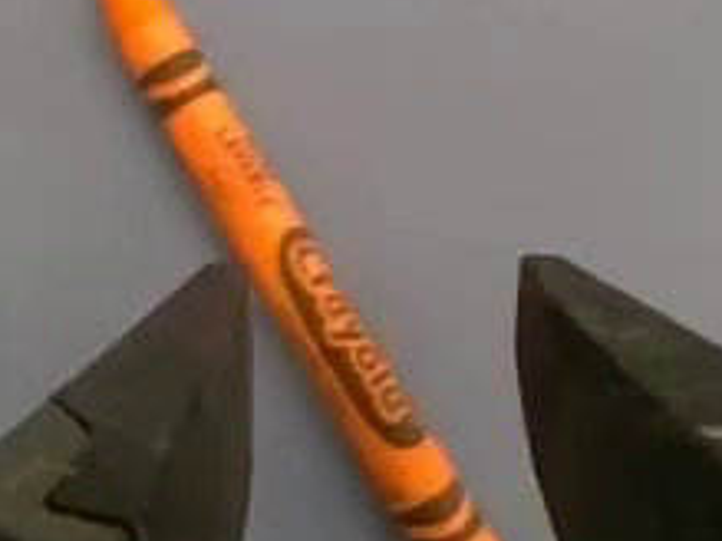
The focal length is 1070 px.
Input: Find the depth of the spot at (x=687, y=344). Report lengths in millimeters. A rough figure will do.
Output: 87 millimeters.
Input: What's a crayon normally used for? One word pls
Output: Coloring
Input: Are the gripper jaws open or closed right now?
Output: The jaws are open.
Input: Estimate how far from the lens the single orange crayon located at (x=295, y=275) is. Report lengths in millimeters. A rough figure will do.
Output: 128 millimeters.
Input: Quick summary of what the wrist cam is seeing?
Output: An orange Crayola crayon lies diagonally on a plain grey surface, between two dark gripper jaws.
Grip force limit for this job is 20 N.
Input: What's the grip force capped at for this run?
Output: 20 N
